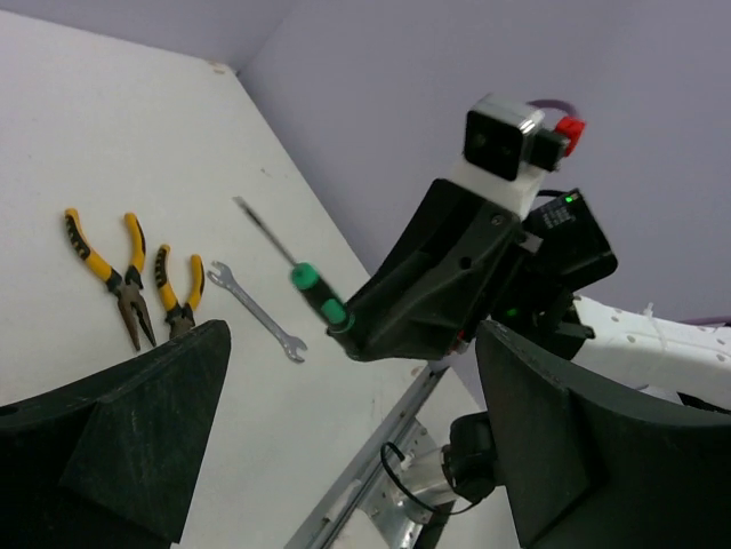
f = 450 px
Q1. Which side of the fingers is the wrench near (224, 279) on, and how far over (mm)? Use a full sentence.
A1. The TCP must translate sideways to align with the wrench near (224, 279), by 175 millimeters left.

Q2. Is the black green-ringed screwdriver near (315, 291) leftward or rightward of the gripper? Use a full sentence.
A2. The black green-ringed screwdriver near (315, 291) is positioned to the gripper's left.

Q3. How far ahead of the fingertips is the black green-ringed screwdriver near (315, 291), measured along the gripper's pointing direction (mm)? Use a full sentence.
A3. Ignoring sideways offset, the black green-ringed screwdriver near (315, 291) is ahead of the fingertips along the tool axis by 40 millimeters.

